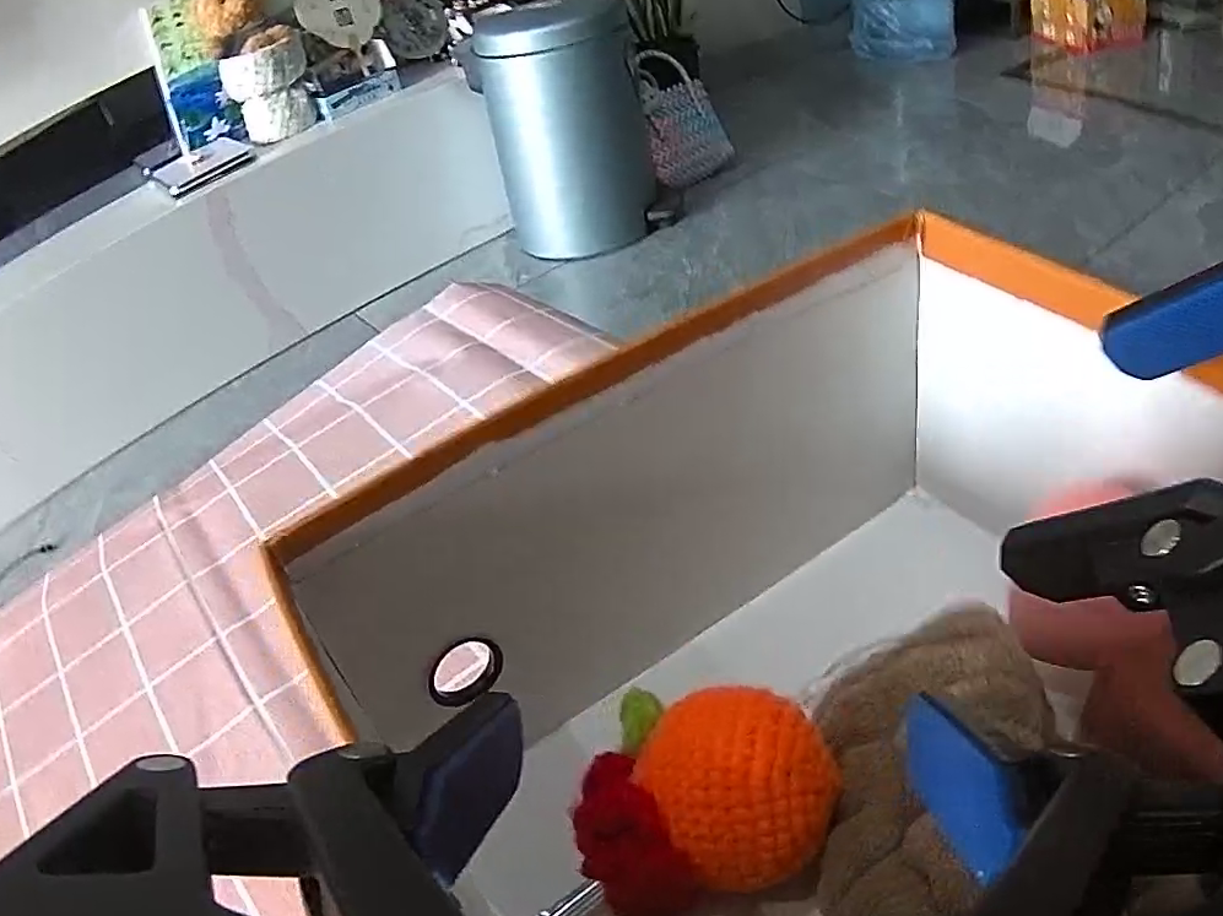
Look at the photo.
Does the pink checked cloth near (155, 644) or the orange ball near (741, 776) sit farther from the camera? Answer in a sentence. When the pink checked cloth near (155, 644) and the orange ball near (741, 776) are compared by camera distance, the farther is the pink checked cloth.
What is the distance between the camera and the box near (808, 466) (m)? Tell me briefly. The depth of the box near (808, 466) is 0.270 m.
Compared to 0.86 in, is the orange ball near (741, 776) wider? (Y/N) Y
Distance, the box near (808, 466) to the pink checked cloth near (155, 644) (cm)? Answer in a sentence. Going straight from the box near (808, 466) to the pink checked cloth near (155, 644) covers 24.8 cm.
